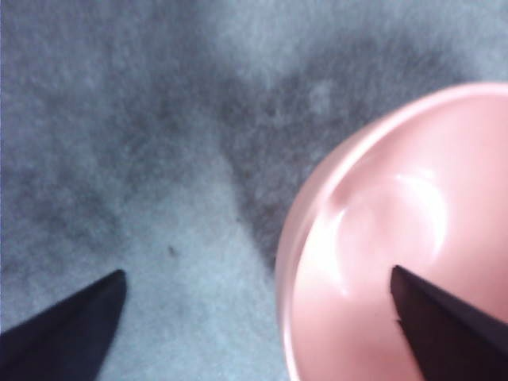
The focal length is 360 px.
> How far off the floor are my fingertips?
2.8cm
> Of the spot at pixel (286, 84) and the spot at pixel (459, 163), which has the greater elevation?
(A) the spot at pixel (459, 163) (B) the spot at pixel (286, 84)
A
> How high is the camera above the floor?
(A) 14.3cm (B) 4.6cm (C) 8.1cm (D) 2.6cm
A
